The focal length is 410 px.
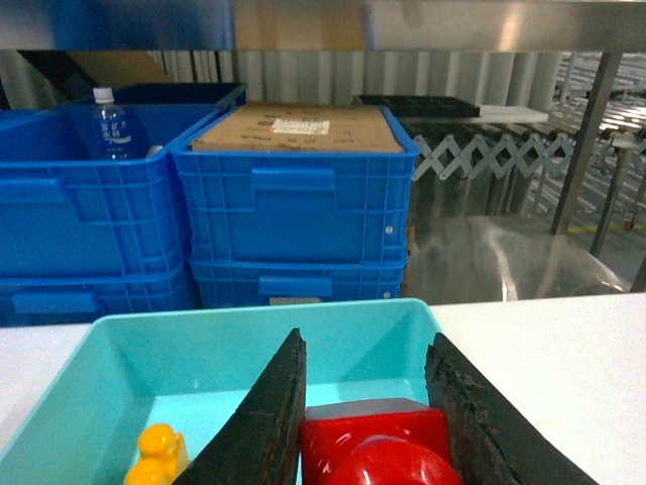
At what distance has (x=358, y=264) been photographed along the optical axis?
572mm

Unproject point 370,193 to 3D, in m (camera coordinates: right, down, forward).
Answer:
(0.055, -0.077, 0.526)

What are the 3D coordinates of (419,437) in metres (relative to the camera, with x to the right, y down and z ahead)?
(0.019, 0.038, 0.083)

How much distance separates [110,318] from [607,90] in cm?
136.1

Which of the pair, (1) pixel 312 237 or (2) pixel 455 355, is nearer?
(2) pixel 455 355

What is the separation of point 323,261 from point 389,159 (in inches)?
6.58

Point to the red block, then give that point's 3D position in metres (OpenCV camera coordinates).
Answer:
[379,449], at (0.009, 0.034, 0.070)

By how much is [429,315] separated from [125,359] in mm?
294

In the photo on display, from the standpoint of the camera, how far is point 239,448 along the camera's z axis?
64 mm

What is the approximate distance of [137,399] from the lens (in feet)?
1.35

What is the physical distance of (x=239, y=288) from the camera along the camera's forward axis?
58.5 cm

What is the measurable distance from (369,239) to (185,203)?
10.34 inches

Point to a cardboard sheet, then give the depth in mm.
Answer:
[298,130], 665 mm

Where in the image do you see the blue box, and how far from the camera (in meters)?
(122, 345), 0.387 meters

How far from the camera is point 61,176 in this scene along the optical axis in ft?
1.52

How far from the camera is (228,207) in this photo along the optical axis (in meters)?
0.53

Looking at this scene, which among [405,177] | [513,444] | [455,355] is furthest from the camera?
[405,177]

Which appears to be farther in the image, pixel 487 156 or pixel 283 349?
pixel 487 156

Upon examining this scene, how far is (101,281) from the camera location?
1.718 feet

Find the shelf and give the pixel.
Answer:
(485,22)

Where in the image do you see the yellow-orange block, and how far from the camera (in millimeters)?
(154, 456), 302 millimeters

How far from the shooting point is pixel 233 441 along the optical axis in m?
0.06
